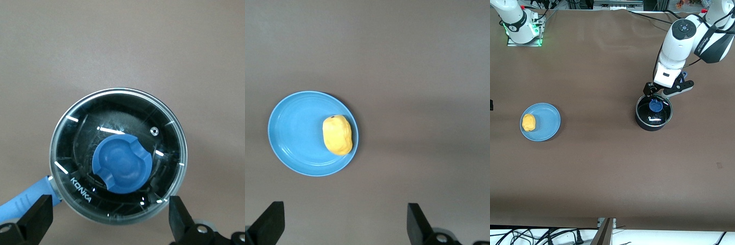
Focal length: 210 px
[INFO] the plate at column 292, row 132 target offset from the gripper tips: left: 0.141 meters, up: 0.019 meters, forward: 0.314 meters
